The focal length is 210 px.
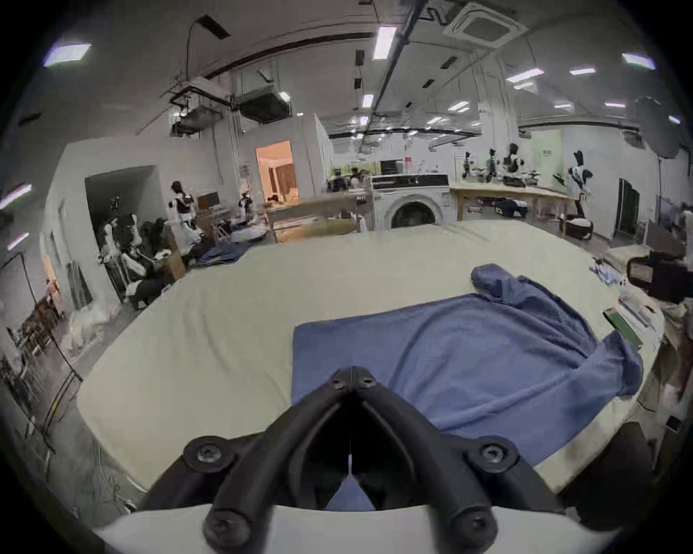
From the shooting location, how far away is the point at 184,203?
2642mm

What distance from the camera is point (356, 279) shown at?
22.92 inches

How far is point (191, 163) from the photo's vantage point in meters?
3.81

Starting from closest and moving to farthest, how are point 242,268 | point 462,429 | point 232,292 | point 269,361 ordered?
point 462,429 → point 269,361 → point 232,292 → point 242,268

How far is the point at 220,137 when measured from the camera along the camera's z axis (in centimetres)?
423.8

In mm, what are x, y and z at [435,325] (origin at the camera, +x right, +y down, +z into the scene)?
(165, 89, 356)

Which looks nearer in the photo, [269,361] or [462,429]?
[462,429]

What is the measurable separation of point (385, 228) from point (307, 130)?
218.45 inches

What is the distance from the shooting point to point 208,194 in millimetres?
4221

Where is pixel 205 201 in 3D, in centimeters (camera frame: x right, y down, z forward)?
(-352.8, -190.1, 414.6)

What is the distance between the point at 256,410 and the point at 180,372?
0.710 feet

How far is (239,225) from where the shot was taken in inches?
137.01

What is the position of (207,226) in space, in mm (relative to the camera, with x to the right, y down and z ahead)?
(-3019, -1107, 3725)

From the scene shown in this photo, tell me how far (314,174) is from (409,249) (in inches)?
230.41

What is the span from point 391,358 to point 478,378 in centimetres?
14.2

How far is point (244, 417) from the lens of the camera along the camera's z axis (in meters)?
0.24

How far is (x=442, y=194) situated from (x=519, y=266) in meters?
1.00

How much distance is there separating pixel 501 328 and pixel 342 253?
2.014ft

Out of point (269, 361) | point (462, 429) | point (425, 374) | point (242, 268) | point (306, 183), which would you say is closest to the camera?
point (462, 429)

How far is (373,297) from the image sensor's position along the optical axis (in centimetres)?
48.8

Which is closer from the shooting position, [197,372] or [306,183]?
[197,372]

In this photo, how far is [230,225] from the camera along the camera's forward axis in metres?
3.42

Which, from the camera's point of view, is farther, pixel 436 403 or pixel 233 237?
pixel 233 237
